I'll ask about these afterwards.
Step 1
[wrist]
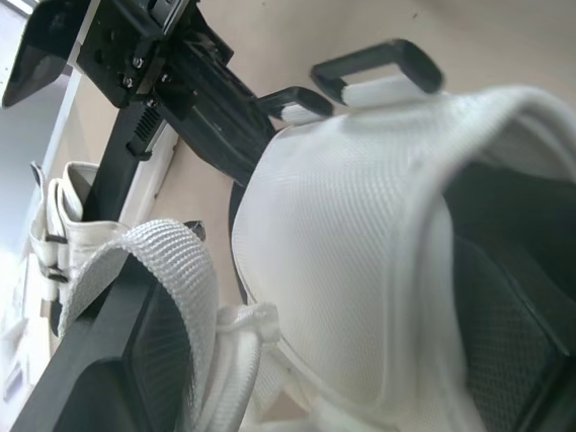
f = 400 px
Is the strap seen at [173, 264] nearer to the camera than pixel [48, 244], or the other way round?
strap seen at [173, 264]
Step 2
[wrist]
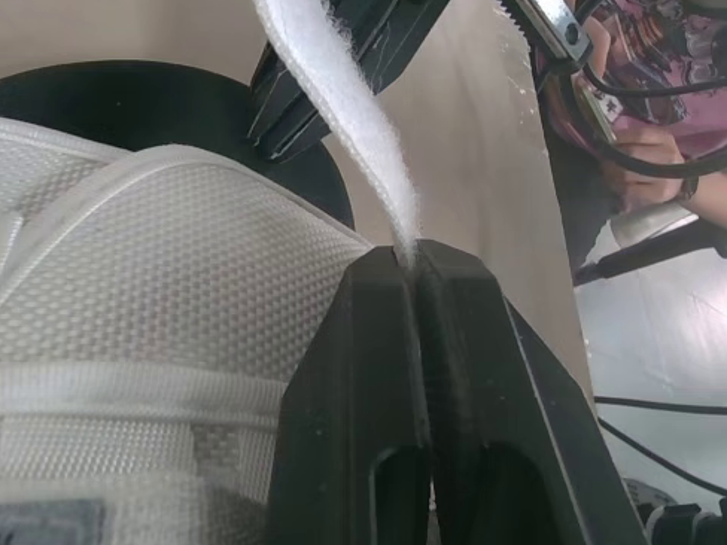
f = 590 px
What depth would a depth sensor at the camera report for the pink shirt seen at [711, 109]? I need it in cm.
84.6
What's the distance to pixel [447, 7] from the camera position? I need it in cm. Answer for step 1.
17.5
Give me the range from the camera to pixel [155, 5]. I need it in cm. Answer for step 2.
18.0
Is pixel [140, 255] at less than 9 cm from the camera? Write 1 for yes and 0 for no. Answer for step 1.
1
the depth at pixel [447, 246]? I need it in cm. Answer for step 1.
7.1
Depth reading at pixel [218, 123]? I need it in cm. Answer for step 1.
16.6
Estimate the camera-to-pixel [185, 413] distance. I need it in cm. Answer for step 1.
6.5
